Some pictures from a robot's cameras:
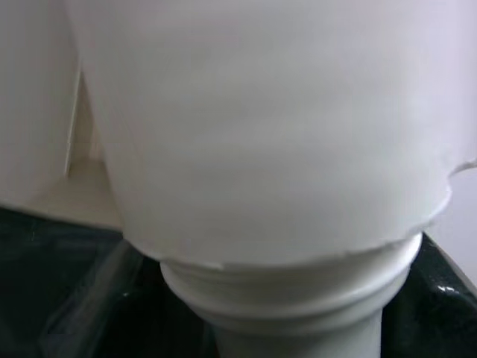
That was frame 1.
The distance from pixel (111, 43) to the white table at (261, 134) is 0.03 m.
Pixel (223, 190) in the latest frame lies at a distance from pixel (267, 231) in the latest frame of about 0.01 m.
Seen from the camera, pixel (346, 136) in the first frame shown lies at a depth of 0.05 m.
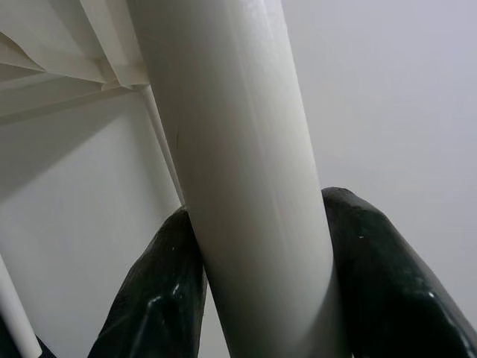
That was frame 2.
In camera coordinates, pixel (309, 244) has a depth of 0.06 m.
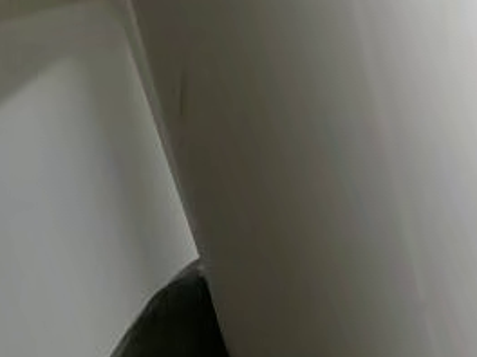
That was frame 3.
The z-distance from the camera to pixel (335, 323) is 0.06 m.
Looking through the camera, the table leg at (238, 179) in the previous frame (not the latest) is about 0.06 m away.
